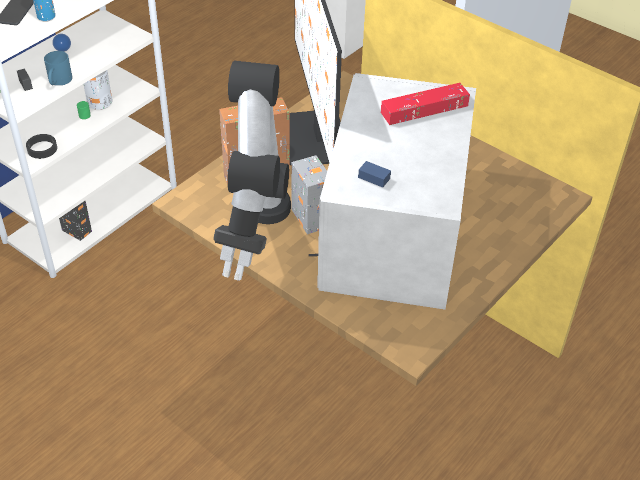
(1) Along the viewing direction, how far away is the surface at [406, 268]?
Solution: Approximately 213 cm.
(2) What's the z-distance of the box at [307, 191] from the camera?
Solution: It's about 226 cm away.
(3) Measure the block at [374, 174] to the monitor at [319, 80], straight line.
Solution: I get 41 cm.
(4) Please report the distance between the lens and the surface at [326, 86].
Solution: About 227 cm.
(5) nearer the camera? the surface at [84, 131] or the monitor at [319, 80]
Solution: Going with the monitor at [319, 80].
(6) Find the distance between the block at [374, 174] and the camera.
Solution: Around 206 cm.
